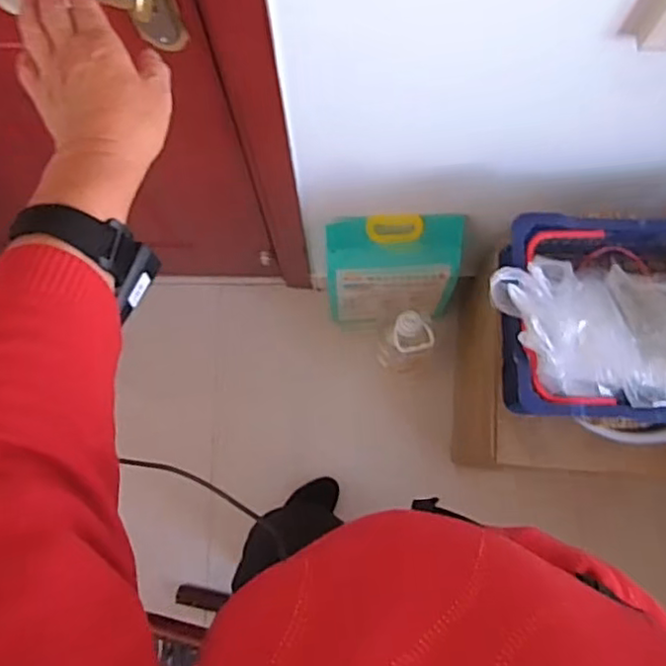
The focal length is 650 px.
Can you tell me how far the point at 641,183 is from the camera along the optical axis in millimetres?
1208

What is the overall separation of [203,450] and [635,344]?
93.1cm

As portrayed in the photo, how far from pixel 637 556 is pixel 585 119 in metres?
0.911

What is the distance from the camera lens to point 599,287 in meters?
0.840

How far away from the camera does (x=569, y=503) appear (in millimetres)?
1403

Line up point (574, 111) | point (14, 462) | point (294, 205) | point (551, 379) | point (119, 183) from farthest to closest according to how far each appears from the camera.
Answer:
point (574, 111) > point (294, 205) > point (551, 379) > point (119, 183) > point (14, 462)

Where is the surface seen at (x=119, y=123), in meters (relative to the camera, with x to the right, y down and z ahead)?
(-0.141, -0.139, 0.433)

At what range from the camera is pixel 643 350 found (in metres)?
0.834

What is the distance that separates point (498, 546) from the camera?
1.112ft

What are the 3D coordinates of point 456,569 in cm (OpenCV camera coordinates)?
(5.9, 11.3, 31.4)

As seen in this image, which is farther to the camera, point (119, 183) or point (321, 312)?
point (321, 312)

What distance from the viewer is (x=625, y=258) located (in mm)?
949

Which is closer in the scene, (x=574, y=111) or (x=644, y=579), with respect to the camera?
(x=574, y=111)

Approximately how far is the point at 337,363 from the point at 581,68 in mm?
772

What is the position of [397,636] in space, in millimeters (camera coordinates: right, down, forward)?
(27, 125, 272)

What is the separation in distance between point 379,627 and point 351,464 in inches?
45.23

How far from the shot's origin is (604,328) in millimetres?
834

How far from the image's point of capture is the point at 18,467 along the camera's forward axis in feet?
0.993

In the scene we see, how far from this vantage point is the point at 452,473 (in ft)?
4.660

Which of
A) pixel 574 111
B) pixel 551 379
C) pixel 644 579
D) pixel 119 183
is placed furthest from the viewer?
pixel 644 579

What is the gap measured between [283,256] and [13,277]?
0.964m

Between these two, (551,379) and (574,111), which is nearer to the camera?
(551,379)

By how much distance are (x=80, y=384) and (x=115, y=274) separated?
7.7 centimetres
